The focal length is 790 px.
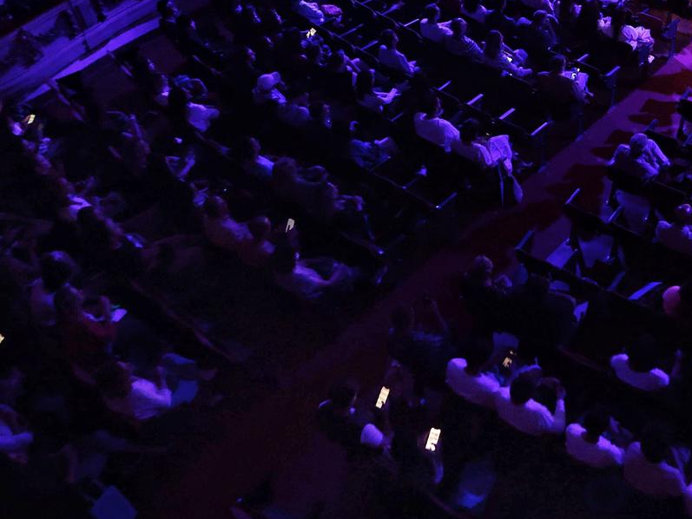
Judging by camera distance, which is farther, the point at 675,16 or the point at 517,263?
the point at 675,16

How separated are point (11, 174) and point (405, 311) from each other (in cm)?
531

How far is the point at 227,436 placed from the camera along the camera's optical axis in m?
7.00

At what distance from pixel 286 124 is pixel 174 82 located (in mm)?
1663

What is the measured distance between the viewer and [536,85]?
29.2 feet

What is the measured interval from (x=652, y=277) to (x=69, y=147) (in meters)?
6.63

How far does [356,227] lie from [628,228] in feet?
8.43

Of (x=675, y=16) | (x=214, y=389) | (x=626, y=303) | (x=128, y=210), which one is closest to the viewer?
(x=626, y=303)

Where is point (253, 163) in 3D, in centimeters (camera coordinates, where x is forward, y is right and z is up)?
(813, -83, 96)

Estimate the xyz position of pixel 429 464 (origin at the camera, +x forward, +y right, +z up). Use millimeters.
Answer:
(5563, 610, -1407)

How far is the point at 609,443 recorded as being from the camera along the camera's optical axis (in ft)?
17.0

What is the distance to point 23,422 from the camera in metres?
6.57

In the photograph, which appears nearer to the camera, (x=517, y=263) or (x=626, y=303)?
(x=626, y=303)

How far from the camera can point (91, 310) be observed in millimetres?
6927

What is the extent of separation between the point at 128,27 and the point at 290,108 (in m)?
4.62

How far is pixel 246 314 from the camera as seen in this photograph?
7.86m

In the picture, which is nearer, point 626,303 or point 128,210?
point 626,303

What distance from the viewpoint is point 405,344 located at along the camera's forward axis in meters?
6.09

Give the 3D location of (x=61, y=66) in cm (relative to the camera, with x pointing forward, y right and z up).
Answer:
(1150, -359, 259)

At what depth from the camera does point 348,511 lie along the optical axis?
20.5 feet

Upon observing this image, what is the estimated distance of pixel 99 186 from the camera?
918cm

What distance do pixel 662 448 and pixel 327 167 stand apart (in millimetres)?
4793

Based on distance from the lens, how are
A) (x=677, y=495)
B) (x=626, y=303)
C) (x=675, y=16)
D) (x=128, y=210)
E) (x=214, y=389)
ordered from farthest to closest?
(x=675, y=16)
(x=128, y=210)
(x=214, y=389)
(x=626, y=303)
(x=677, y=495)
